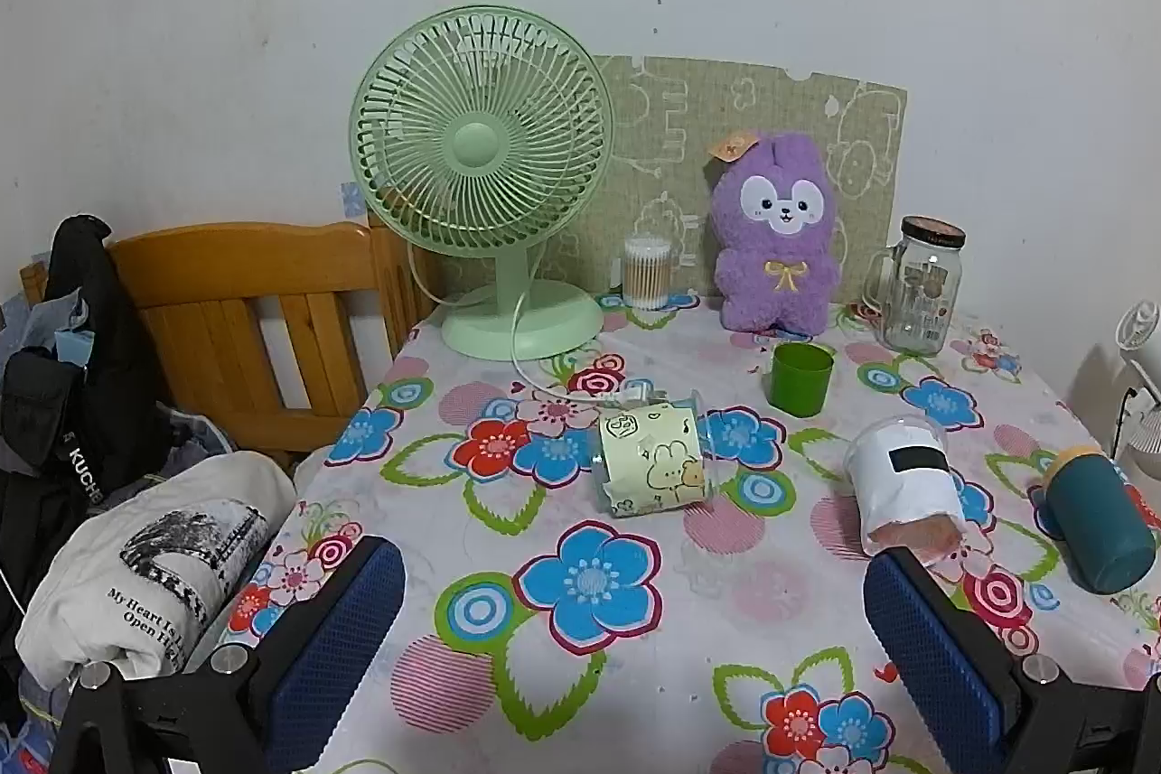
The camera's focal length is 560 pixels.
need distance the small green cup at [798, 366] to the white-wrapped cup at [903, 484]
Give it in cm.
19.4
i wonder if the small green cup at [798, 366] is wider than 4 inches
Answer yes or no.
No.
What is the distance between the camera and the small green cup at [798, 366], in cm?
47.2
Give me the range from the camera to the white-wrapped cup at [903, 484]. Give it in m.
0.293
